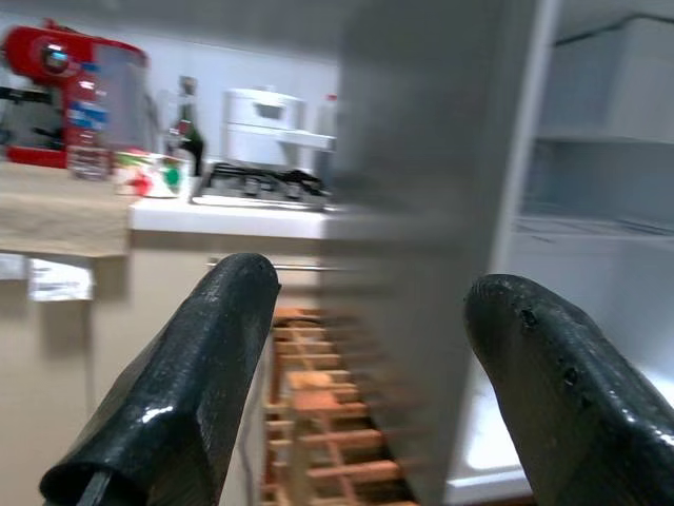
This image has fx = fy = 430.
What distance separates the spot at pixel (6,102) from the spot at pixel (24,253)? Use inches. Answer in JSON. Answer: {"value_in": 20.6}
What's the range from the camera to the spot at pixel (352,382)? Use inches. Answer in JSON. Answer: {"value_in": 21.9}
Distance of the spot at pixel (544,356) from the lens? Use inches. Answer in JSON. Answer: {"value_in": 2.8}
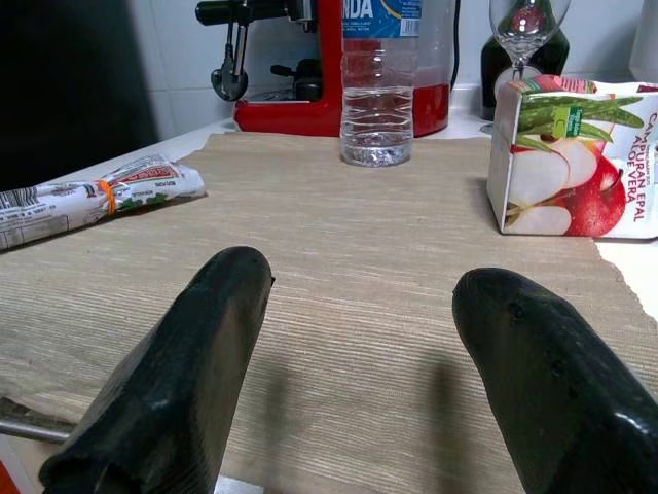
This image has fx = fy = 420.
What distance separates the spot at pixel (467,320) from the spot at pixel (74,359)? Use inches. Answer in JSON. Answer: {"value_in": 6.8}
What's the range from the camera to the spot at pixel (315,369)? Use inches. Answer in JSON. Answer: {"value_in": 6.0}
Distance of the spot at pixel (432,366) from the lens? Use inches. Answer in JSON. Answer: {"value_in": 5.5}
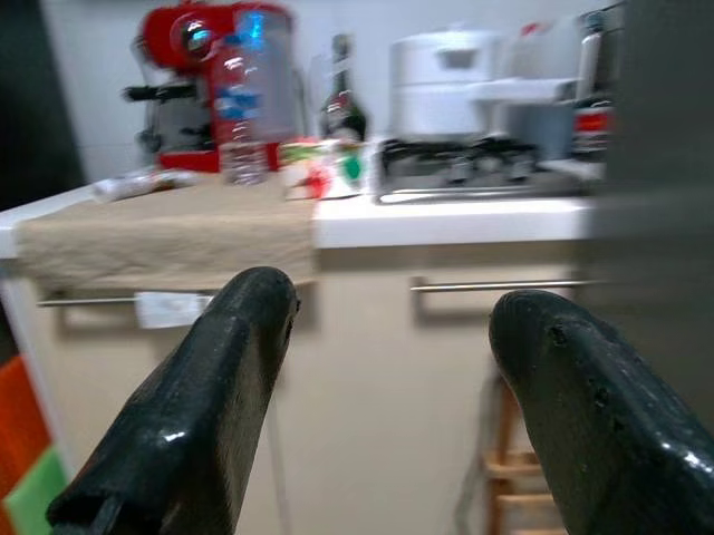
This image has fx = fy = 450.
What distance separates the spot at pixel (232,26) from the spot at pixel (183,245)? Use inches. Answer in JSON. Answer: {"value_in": 17.2}
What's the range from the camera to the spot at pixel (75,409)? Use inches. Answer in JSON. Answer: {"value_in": 22.7}
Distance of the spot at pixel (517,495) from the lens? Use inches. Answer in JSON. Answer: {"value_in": 22.7}
